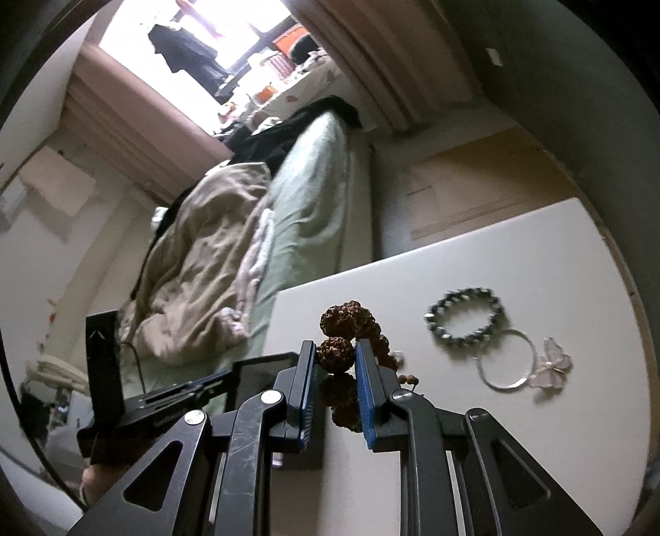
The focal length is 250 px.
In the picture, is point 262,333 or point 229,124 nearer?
point 262,333

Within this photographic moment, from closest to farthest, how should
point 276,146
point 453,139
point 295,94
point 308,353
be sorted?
point 308,353 → point 276,146 → point 453,139 → point 295,94

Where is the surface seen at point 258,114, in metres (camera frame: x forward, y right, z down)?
(1.370, -0.503, -1.130)

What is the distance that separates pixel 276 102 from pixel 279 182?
103.1 centimetres

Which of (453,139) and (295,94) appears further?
(295,94)

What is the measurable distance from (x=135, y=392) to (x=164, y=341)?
51.7 centimetres

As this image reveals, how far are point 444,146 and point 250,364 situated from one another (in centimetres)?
127.5

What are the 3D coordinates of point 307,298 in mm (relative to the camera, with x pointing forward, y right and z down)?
(353, -35, 21)

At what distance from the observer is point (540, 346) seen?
5.76 inches

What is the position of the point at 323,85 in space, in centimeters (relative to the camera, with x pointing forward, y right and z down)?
(118.3, -6.1, -119.2)

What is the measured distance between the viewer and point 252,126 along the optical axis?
1.431 m

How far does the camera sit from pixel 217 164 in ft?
5.276

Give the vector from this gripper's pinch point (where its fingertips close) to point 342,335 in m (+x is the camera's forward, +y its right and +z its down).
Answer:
(0.009, 0.004, -0.008)

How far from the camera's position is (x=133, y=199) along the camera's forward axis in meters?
1.790

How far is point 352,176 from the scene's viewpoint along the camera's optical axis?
895 mm

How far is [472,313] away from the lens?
0.202 metres

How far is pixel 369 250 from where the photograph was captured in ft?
2.680

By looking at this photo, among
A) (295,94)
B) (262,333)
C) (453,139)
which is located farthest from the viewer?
(295,94)

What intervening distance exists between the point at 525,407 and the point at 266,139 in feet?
3.928

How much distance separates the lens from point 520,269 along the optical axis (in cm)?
18.7

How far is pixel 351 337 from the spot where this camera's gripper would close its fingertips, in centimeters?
1.4

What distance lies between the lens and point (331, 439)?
0.715 feet

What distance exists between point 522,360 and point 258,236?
1.732 feet

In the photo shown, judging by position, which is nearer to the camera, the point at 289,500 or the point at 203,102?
the point at 289,500

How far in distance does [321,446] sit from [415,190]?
1.053m

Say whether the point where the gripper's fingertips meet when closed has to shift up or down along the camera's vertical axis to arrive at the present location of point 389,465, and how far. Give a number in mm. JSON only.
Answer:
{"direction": "down", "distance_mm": 118}

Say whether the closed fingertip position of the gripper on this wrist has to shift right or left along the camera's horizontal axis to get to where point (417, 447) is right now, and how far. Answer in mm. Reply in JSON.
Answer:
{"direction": "right", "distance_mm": 21}
